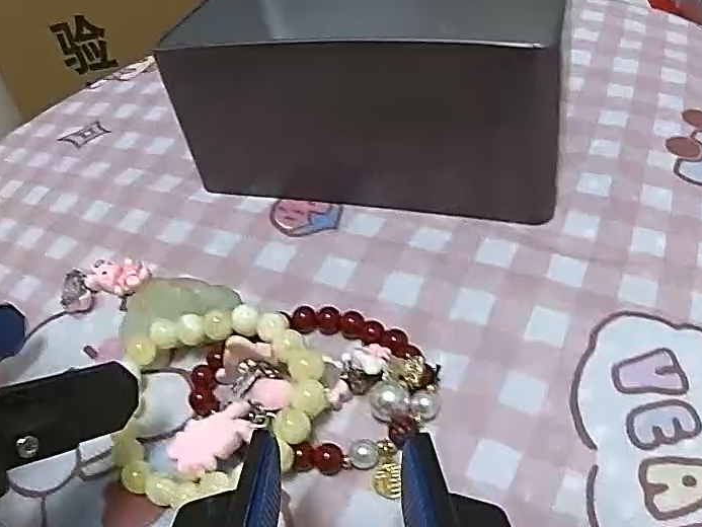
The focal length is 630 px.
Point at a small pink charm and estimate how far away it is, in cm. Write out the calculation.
Location: (212, 438)
Opposite edges: (177, 467), (248, 406)
Apparent span = √((248 - 177)² + (467 - 406)²) = 94 px
Real span ≈ 2.5 cm
Depth = focal length × real span / apparent span = 630 × 2.5 / 94 = 16.8 cm
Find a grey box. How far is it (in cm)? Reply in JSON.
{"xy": [402, 81], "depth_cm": 18.1}
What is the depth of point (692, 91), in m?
0.245
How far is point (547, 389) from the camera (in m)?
0.161
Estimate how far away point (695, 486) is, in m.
0.133
